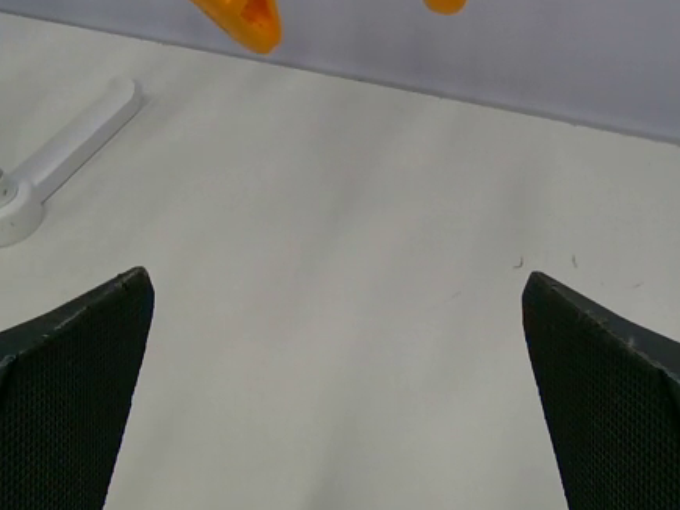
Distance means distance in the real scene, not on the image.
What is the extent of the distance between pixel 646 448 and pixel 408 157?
46.3cm

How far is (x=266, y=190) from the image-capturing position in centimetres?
51.1

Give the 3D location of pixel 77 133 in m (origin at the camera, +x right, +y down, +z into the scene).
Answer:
(-0.231, -0.107, 0.533)

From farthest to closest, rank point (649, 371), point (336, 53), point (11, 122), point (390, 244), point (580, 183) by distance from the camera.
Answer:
1. point (336, 53)
2. point (11, 122)
3. point (580, 183)
4. point (390, 244)
5. point (649, 371)

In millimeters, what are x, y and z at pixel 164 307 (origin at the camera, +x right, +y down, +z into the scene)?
(-122, 36, 429)

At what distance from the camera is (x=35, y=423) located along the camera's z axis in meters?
0.097

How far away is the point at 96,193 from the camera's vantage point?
0.511 m

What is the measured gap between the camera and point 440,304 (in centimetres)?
42.8

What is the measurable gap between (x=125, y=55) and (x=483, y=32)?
1.272 feet

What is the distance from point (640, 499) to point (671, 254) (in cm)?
42.1

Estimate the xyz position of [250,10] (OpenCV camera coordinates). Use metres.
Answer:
(-0.025, -0.070, 0.170)

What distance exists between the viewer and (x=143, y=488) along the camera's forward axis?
343mm

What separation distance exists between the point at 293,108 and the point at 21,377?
52.5cm

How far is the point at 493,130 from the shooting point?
56.6 centimetres

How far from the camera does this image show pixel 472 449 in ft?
1.174

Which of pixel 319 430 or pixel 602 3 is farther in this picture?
pixel 602 3

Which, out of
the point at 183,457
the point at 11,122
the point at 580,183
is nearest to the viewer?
the point at 183,457

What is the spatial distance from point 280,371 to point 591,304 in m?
0.291

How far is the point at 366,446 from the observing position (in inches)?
14.14

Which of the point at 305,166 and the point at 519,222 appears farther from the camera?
the point at 305,166

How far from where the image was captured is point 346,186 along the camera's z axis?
0.514 meters

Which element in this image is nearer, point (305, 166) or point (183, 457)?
point (183, 457)

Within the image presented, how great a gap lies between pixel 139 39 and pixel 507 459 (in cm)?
58.9
